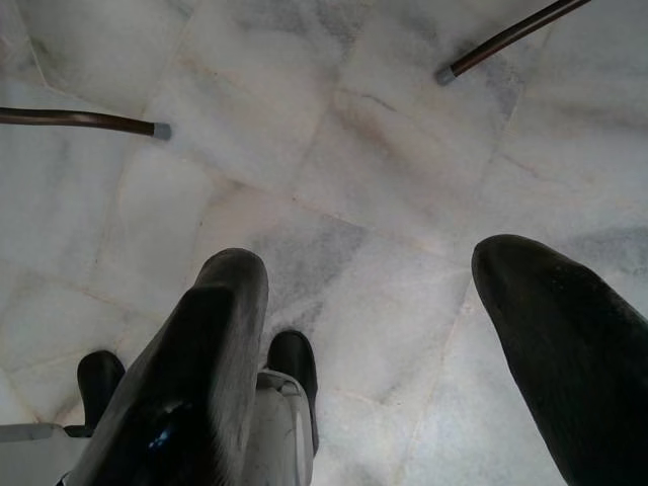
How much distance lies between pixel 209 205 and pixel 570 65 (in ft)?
2.109

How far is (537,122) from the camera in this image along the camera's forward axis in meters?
0.672

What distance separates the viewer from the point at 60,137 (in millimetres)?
679

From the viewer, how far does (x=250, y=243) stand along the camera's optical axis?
0.657 m

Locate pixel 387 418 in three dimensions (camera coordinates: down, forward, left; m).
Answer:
(0.282, 0.628, -0.096)

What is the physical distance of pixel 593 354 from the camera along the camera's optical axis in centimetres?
6.1

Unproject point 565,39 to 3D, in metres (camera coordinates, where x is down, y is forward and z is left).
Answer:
(-0.329, 0.683, -0.402)

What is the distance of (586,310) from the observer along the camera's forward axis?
0.065 metres

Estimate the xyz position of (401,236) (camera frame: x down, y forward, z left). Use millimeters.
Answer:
(0, 655, -122)

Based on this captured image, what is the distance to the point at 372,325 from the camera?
64.1 cm

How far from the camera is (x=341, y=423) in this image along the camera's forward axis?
62.8 centimetres

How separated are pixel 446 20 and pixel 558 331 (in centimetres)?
74.2

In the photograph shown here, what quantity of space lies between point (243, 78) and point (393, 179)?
0.994ft

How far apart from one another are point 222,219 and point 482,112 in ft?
1.515

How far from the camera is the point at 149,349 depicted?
6.6 centimetres

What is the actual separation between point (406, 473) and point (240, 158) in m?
0.560

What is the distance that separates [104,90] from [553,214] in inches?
30.38

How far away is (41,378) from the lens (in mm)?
641
